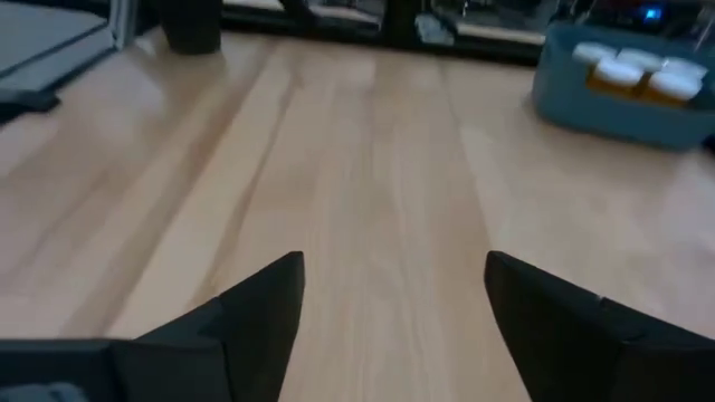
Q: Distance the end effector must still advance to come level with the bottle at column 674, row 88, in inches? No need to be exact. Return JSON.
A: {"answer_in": 12}
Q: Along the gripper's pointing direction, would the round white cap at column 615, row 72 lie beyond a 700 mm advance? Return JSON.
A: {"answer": false}
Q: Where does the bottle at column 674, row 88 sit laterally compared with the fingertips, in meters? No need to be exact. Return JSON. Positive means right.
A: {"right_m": 0.32}
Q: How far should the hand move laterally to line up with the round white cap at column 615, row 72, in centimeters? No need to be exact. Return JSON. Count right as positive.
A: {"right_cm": 27}
